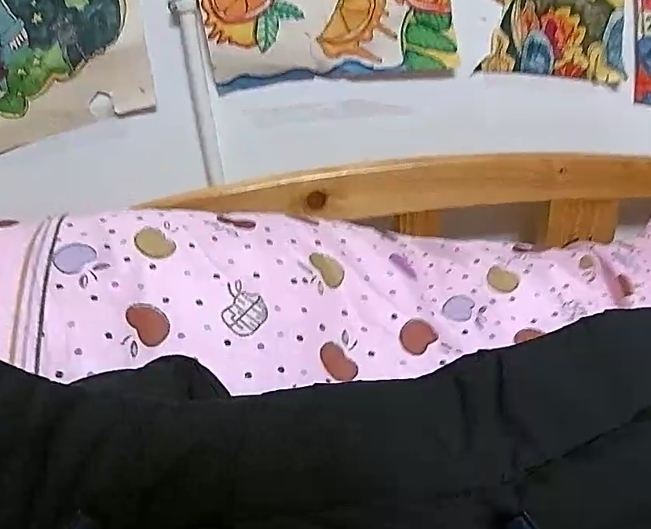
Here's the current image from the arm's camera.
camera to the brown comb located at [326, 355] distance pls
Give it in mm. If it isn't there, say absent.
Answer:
absent
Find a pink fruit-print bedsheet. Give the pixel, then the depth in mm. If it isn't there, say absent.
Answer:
[272, 303], 219 millimetres
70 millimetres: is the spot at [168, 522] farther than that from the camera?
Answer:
Yep
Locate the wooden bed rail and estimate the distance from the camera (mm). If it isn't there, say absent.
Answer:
[468, 185], 490 millimetres
